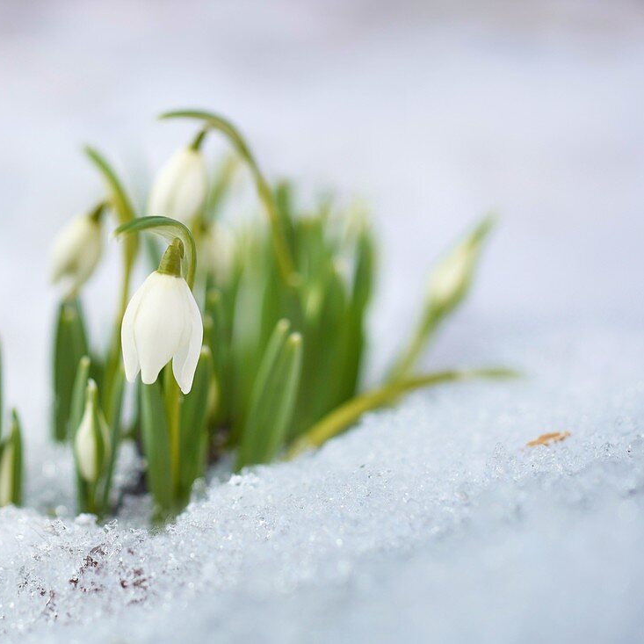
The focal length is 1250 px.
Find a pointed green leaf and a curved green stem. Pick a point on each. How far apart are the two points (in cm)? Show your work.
Pointed green leaf: pixel (195, 426), depth ≈ 25.1 cm
Curved green stem: pixel (127, 250), depth ≈ 25.7 cm
Difference across the image ≈ 3.8 cm
Depth difference = 25.7 - 25.1 = 0.6 cm
Total distance = sqrt(difference across the image^2 + depth difference^2) = sqrt(3.8^2 + 0.6^2) = 3.8 cm
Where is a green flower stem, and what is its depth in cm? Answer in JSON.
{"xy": [378, 401], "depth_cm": 27.5}
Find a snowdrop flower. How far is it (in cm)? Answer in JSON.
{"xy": [162, 325], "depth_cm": 20.1}
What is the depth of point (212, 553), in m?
0.207
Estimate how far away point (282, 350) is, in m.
0.248
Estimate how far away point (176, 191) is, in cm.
23.4
